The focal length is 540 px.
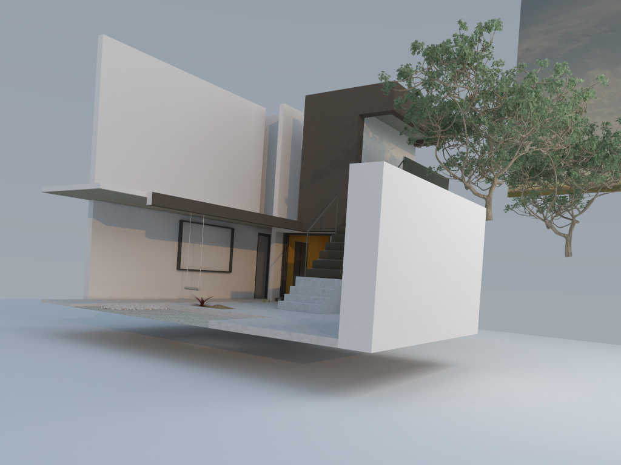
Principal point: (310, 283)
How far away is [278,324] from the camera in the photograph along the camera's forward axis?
26.9ft

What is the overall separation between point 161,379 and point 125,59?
8345 mm

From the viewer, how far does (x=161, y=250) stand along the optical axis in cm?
1333

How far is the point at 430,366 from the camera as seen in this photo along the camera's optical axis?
9.85 meters

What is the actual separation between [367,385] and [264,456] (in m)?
3.48

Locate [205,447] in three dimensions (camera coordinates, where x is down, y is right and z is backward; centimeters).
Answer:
(143, -91, -465)

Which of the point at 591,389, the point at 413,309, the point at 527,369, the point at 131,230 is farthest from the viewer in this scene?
the point at 131,230

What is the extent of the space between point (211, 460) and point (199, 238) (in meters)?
10.6

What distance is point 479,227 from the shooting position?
973 cm

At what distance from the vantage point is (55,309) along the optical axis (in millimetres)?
16235

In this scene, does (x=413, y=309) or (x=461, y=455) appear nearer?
(x=461, y=455)

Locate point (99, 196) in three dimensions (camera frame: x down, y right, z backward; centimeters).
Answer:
(-178, -434, -1102)

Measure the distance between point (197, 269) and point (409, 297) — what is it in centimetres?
812

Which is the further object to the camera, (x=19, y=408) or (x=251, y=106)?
(x=251, y=106)

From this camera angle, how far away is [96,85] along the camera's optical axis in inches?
463

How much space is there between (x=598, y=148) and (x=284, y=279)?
989cm

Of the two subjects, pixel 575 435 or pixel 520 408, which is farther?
pixel 520 408

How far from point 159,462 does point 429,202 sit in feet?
17.2

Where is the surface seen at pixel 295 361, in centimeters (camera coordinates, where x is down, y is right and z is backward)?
(139, -26, -943)

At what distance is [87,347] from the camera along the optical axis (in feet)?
31.4

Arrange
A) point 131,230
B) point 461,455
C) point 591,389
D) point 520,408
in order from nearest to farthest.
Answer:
point 461,455, point 520,408, point 591,389, point 131,230

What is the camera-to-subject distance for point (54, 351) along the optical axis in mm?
8923

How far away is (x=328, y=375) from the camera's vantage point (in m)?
8.33
